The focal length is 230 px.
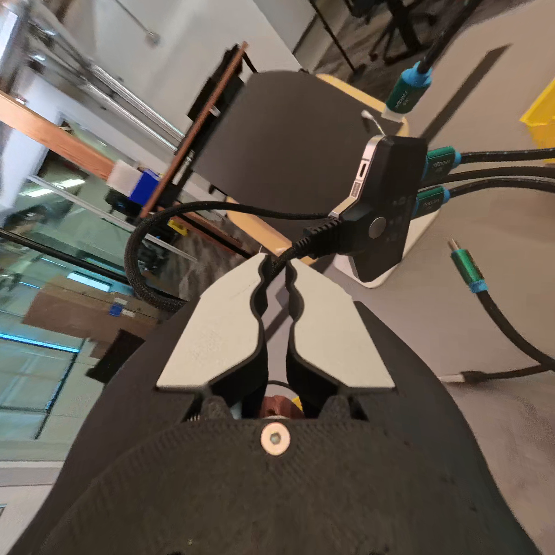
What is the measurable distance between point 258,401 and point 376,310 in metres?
0.293

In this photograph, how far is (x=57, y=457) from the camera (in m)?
3.588

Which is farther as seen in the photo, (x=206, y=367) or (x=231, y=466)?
(x=206, y=367)

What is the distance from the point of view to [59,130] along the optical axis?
6.574ft

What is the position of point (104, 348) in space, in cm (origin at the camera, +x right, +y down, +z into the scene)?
(-262.8, 108.4, 354.3)

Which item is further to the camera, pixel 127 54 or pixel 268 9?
pixel 268 9

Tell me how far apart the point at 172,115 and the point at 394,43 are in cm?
315.5

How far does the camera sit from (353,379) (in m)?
0.064

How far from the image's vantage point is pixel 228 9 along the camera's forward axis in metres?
3.390

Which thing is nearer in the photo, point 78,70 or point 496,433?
point 496,433

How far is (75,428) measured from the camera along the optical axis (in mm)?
4083

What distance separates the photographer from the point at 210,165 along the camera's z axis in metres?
0.566

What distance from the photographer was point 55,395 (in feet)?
14.442

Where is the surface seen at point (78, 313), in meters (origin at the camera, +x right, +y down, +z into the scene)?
(-2.666, 0.482, 3.119)

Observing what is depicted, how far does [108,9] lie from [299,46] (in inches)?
121.02

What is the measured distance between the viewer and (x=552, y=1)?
1.629 ft

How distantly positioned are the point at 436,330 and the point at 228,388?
0.434m

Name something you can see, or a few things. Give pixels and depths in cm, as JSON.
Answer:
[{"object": "black switch", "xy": [386, 207], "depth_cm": 15.0}]
